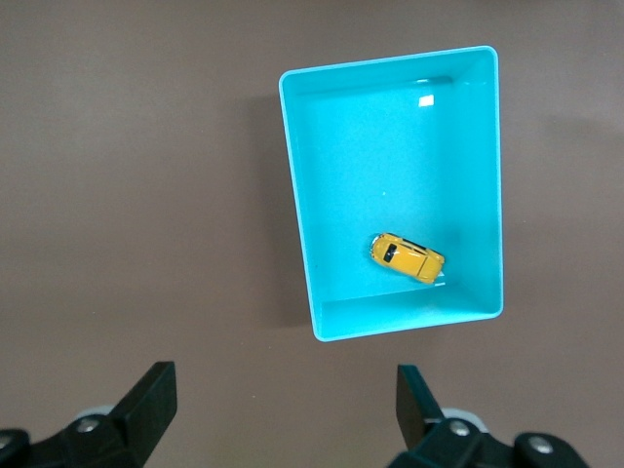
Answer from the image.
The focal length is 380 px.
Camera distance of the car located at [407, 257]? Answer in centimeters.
52.1 cm.
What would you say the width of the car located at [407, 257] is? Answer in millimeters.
45 mm.
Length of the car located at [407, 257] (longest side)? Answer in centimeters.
10.4 cm.
